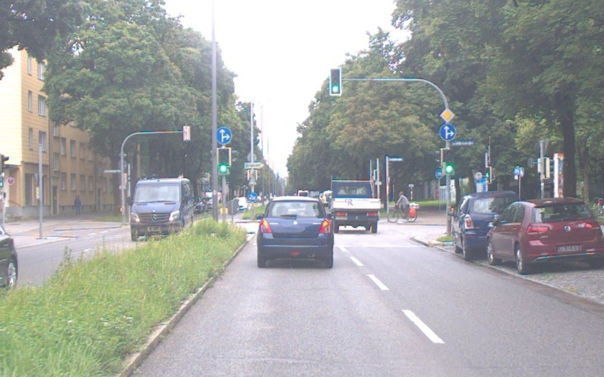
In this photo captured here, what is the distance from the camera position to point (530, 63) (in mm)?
25212

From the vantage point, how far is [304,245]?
2067cm

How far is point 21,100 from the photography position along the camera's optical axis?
237ft

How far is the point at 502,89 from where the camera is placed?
28905mm

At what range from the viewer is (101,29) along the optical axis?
228 ft

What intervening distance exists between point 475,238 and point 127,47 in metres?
52.8

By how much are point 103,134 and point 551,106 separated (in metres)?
47.9

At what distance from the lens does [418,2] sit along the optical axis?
2624cm

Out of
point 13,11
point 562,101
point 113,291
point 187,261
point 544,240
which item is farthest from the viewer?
point 13,11

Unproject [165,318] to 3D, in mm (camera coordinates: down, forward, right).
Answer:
(1409, 11225, -1549)

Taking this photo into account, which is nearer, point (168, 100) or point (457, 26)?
point (457, 26)

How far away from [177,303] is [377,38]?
68657mm

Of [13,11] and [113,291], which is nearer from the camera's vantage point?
[113,291]

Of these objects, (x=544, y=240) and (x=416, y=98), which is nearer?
(x=544, y=240)

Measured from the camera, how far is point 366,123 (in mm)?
69490

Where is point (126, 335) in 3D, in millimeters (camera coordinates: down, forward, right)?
(1224, 8662, -1534)

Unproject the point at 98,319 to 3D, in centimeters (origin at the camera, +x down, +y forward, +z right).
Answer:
(108, 854, -175)

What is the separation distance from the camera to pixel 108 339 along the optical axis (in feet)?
26.4

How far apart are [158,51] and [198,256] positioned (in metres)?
55.0

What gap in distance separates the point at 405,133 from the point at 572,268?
48.7 m

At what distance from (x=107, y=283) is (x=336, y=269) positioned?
9942 mm

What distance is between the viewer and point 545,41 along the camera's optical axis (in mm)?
22847

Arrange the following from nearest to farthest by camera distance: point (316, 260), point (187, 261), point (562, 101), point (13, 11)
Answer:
point (187, 261), point (316, 260), point (562, 101), point (13, 11)
